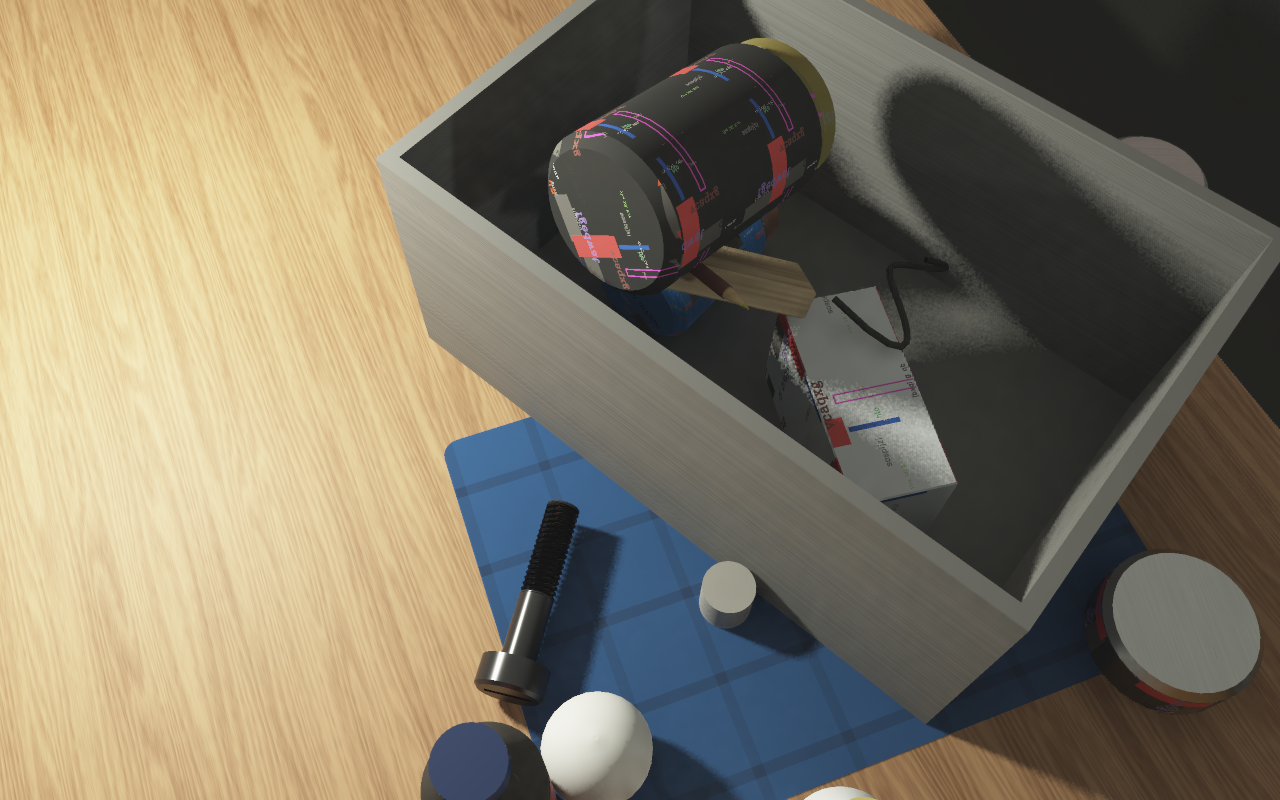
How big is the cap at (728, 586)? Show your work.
Physical span ≈ 3.7 cm
Opposite edges: (719, 627), (735, 562)
Apparent span = √((735 - 719)² + (627 - 562)²) = 67 px
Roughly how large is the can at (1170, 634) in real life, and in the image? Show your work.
Physical span ≈ 8.9 cm
Opposite edges: (1108, 681), (1238, 584)
Apparent span = √((1238 - 1108)² + (681 - 584)²) = 162 px
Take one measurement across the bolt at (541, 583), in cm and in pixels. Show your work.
Physical span ≈ 11.4 cm
Opposite edges: (505, 701), (567, 503)
Apparent span = √((567 - 505)² + (701 - 503)²) = 207 px
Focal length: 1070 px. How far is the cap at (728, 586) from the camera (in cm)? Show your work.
Distance = focal length × physical span / apparent span = 1070 × 3.7 / 67 = 59.1 cm
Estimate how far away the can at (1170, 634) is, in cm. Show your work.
Distance = focal length × physical span / apparent span = 1070 × 8.9 / 162 = 58.8 cm
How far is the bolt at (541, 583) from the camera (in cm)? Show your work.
Distance = focal length × physical span / apparent span = 1070 × 11.4 / 207 = 58.9 cm
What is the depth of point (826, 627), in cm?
57.8
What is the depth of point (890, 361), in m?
0.594
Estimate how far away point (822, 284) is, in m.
0.715
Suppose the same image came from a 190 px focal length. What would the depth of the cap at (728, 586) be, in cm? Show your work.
Distance = focal length × physical span / apparent span = 190 × 3.7 / 67 = 10.5 cm
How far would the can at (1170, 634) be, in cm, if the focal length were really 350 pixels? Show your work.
Distance = focal length × physical span / apparent span = 350 × 8.9 / 162 = 19.2 cm
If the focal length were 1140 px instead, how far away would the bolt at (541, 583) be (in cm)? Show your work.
Distance = focal length × physical span / apparent span = 1140 × 11.4 / 207 = 62.8 cm
